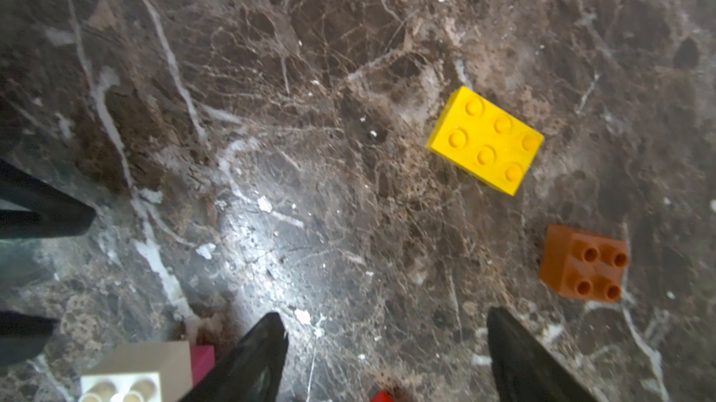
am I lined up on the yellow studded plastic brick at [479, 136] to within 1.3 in No.
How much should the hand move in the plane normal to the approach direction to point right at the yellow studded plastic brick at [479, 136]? Right by 44 mm and up by 43 mm.
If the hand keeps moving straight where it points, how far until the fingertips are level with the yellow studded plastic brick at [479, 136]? 63 mm.
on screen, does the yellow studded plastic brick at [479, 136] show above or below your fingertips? Above.
